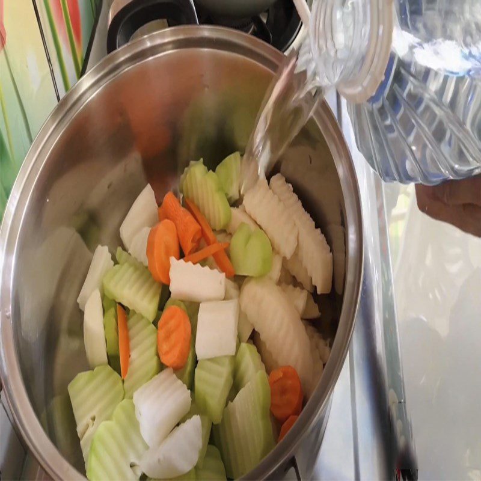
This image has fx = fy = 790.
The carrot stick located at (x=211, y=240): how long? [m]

Approx. 0.056m.

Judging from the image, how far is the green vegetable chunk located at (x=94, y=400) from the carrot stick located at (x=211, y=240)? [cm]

Approx. 12.2cm.

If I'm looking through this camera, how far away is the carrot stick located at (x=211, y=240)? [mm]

Approx. 493mm.

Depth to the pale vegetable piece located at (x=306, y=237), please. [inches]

Approx. 18.3in.

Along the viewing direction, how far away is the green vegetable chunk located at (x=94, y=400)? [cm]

Approx. 43.6cm.

